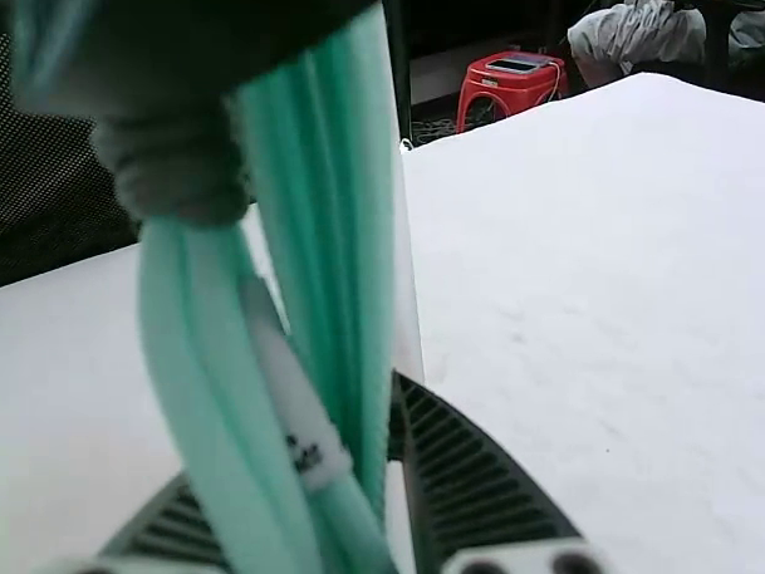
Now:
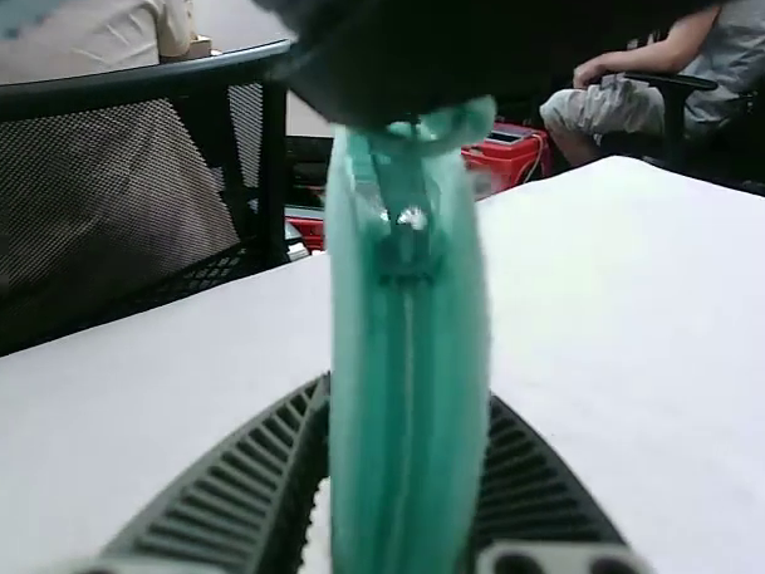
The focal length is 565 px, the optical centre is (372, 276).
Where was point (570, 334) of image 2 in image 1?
[600, 256]
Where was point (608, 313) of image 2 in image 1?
[641, 233]
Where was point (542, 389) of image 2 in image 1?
[568, 314]
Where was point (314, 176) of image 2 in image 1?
hidden
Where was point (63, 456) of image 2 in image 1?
[62, 385]
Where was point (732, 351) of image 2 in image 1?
out of view
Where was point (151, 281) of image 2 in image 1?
hidden
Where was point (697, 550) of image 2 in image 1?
[741, 479]
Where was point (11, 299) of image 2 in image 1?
[11, 231]
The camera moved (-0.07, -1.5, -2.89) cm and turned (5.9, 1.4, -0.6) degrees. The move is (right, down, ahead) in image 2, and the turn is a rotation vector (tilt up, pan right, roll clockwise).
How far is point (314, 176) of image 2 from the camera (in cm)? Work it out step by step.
Same point in image 1: hidden, so can't triangulate
Estimated depth ≈ 156.2 cm
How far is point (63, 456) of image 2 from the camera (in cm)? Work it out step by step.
Same point in image 1: (62, 385)
Lens distortion: small
Corrected for the turn = (62, 385) rotated by (-5.9, -1.4, 0.6) degrees = (34, 445)
Parallax in x = 34 - 63 = -29 px
Pixels from centre = 34 - 372 = -338 px
Depth = (focal length × move right - pixels from centre × move ahead) / parallax = (565 × (-0.07) - (-338) × (-2.89)) / (-29) = (-39.55 - 976.82) / (-29) = -1016.37 / (-29) = 35.0 cm
